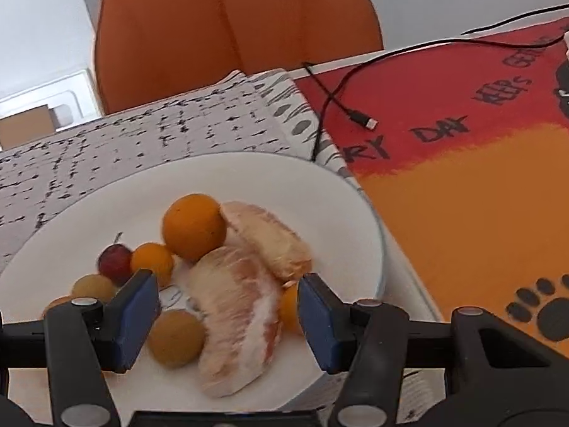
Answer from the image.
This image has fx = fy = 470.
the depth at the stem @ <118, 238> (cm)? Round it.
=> The depth is 29 cm.
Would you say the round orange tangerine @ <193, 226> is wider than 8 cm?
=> no
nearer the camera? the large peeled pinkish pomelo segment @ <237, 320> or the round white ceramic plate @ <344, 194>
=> Going with the large peeled pinkish pomelo segment.
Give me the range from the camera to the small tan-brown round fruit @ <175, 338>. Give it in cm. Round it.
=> That's 20 cm.
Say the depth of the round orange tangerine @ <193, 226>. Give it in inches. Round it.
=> Depth: 10 in.
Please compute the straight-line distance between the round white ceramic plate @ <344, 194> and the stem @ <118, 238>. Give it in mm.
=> Roughly 141 mm in a straight line.
